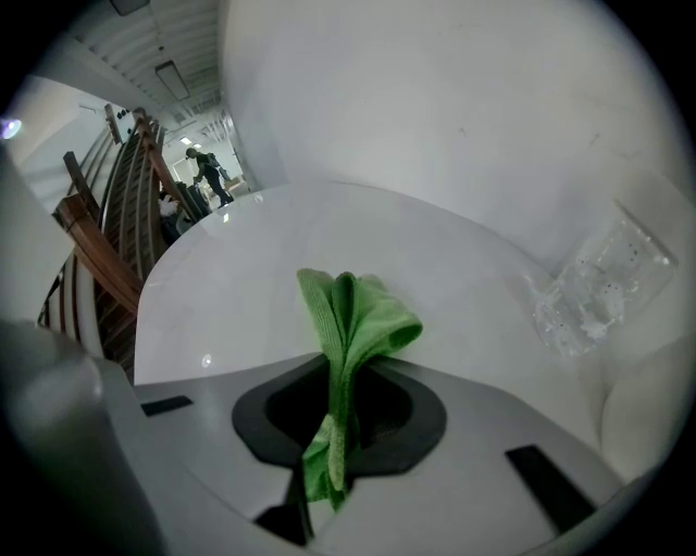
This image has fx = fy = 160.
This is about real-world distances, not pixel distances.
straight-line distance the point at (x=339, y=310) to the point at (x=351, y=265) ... 9 cm
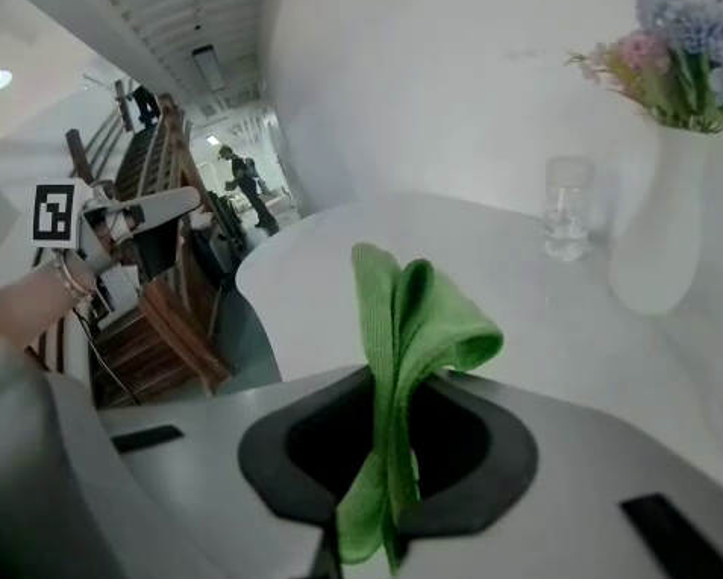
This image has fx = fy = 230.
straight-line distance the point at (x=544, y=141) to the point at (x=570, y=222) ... 18 cm
